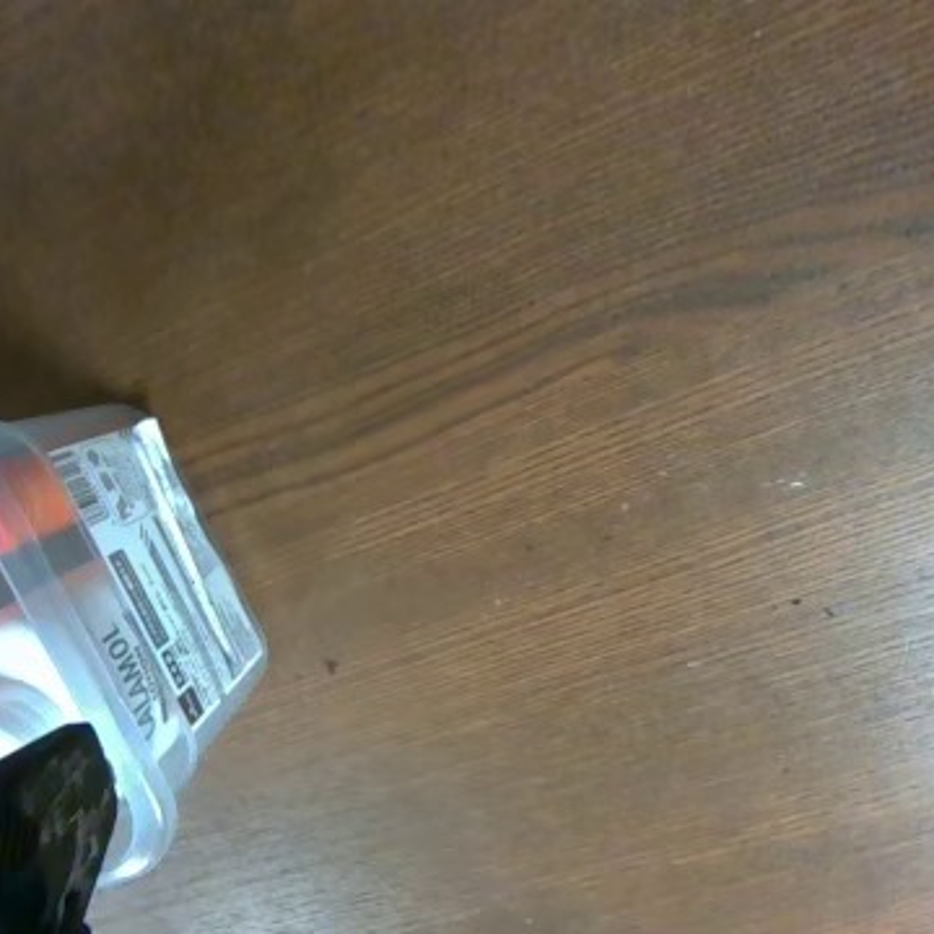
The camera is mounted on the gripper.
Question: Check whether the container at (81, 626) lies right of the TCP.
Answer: No

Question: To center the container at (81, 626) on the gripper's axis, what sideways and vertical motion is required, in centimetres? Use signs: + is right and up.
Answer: (-11.3, -5.8)

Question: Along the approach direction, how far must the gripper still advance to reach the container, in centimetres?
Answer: 10.8

